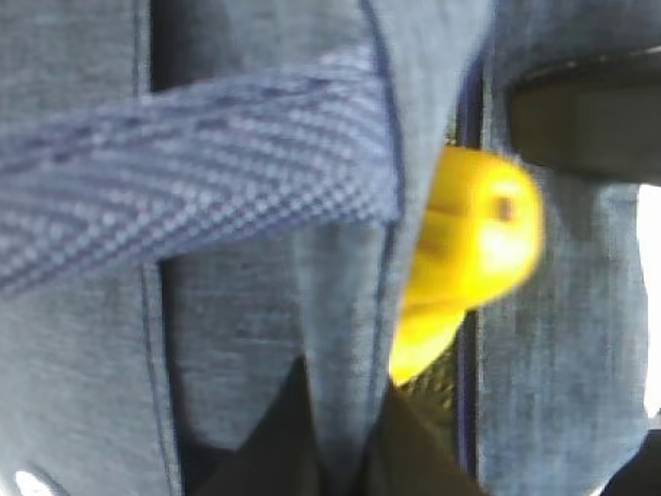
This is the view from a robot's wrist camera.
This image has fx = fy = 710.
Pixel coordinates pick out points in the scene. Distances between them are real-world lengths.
- distance from the spot at pixel (214, 489) to the spot at pixel (420, 449)?
- ~2.6 cm
- Checking: how far is the spot at pixel (295, 440) from the spot at pixel (305, 421)?
- ~0.5 cm
- Find the depth of the spot at pixel (305, 421).
- ~9.6 cm
- the spot at pixel (420, 449) further than 6 cm from cam
(Y/N)
- Y
- Compute the depth of the spot at pixel (424, 482) in camera coordinates.
- ~8.3 cm
- How far away does the spot at pixel (214, 489) sit from the point where this was shot?
- ~8.0 cm
- Tell me the distance between the camera and the spot at pixel (295, 440).
- ~9.2 cm
